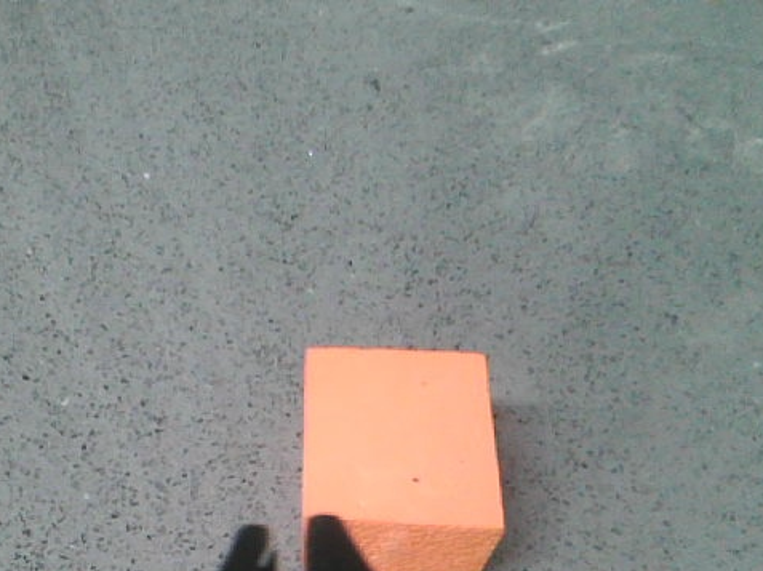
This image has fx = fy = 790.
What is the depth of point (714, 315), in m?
0.347
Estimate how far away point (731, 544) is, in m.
0.288
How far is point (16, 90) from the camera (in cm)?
44.0
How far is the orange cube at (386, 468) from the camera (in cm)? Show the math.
True size ~ 5.9 cm
Edges: (304, 467), (498, 470)
Size in the image = sqrt((498 - 304)**2 + (470 - 467)**2) = 194 px
Distance = focal length * true size / size in the image = 790 * 5.9 / 194 = 24.0 cm
